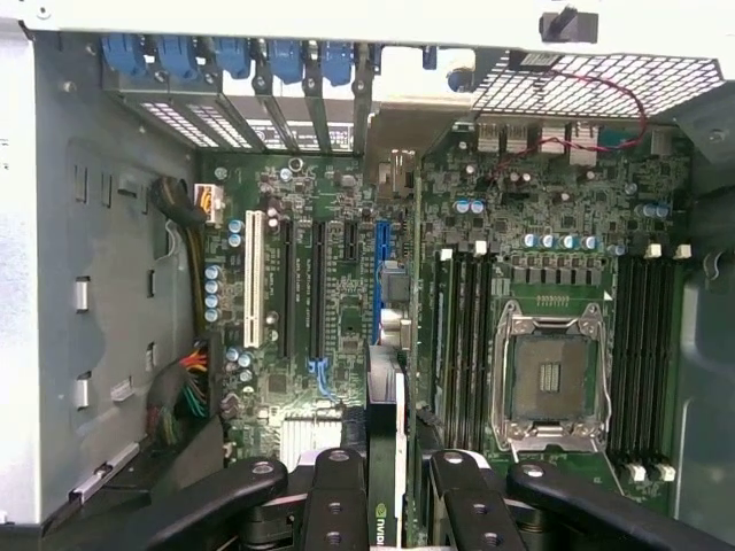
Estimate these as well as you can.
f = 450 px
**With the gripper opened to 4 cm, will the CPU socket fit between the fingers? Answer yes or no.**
no

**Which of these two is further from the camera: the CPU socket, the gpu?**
the CPU socket

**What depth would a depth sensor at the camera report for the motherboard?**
29.5 cm

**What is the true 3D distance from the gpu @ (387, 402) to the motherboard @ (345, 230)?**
18.0 cm

